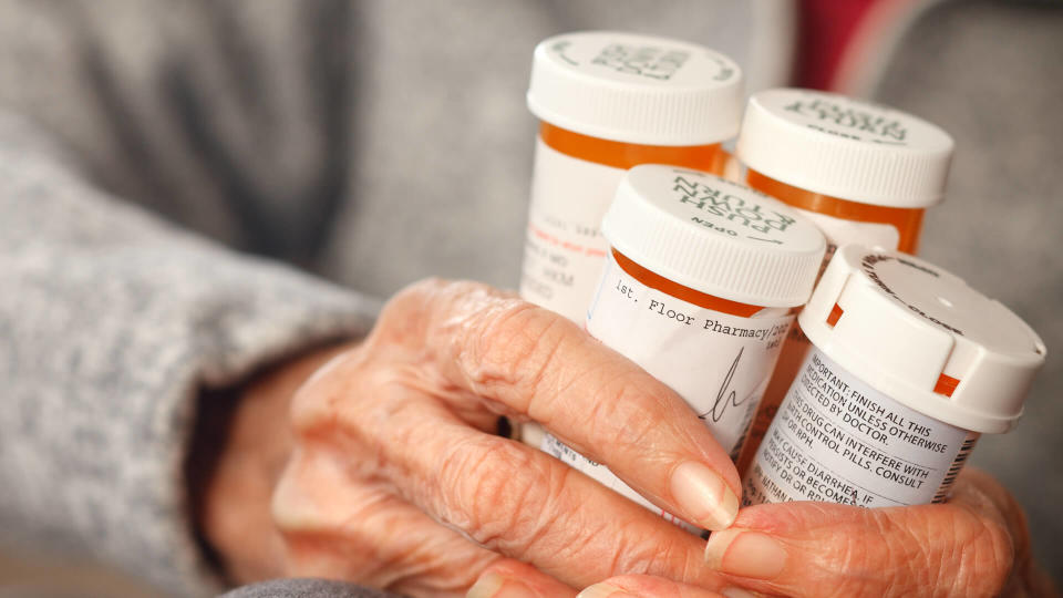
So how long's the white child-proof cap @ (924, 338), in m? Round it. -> It's 0.04 m long.
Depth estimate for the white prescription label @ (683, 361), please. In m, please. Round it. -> 0.18 m.
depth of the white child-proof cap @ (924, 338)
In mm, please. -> The depth is 168 mm.
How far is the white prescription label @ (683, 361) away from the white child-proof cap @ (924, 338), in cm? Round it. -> Around 4 cm, point to point.
